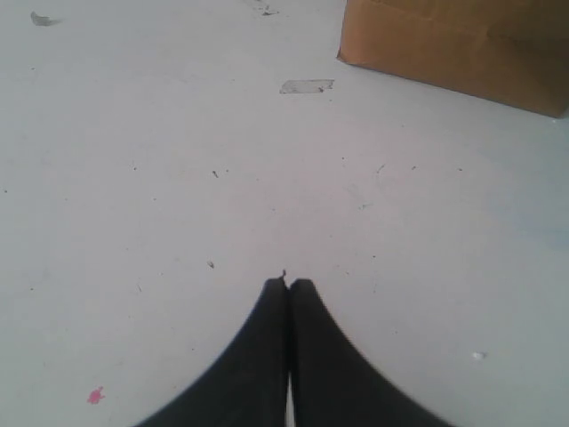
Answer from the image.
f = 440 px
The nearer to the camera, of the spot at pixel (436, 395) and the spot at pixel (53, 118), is the spot at pixel (436, 395).
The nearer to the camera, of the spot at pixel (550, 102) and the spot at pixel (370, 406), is the spot at pixel (370, 406).
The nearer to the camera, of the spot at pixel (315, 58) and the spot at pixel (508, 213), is the spot at pixel (508, 213).
